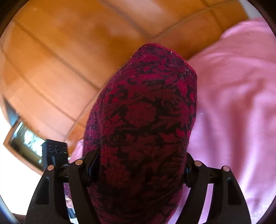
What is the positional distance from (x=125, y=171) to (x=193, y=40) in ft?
2.231

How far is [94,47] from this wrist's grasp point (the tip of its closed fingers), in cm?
56.4

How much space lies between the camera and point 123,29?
0.412 meters

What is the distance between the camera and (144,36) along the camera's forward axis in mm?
447

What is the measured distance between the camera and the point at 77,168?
0.067 m

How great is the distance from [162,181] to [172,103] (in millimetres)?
62

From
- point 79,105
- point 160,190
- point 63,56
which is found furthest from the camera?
point 79,105

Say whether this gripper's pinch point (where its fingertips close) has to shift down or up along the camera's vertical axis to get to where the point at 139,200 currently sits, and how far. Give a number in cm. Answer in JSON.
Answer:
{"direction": "down", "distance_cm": 3.1}

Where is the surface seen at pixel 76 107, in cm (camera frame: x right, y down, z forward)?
(-46.5, -5.2, 70.9)

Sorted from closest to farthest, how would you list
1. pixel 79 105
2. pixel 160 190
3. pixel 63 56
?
pixel 160 190
pixel 63 56
pixel 79 105

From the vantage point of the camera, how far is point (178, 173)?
7.0 centimetres

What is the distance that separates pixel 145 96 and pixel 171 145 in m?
0.044

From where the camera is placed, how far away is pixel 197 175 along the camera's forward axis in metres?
0.064

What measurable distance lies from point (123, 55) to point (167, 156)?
0.582m

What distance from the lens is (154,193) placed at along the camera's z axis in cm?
6.4

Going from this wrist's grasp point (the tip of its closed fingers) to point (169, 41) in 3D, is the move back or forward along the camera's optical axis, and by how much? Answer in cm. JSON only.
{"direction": "forward", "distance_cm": 33.0}

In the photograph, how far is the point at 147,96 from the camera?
0.279ft

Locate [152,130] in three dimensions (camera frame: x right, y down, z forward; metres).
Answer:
(0.010, 0.012, 0.078)

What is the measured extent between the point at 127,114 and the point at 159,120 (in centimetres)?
2.5

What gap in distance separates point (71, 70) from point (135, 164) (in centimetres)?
64.9

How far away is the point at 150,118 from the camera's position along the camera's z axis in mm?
81

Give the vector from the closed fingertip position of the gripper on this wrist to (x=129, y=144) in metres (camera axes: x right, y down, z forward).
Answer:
(-0.008, -0.015, -0.052)

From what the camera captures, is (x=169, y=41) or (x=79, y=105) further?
(x=79, y=105)

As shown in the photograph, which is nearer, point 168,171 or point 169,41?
point 168,171

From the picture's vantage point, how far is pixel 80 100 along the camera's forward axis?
0.670 meters

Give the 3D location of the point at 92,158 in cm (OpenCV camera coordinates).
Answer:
(-4.3, 4.1, 8.7)
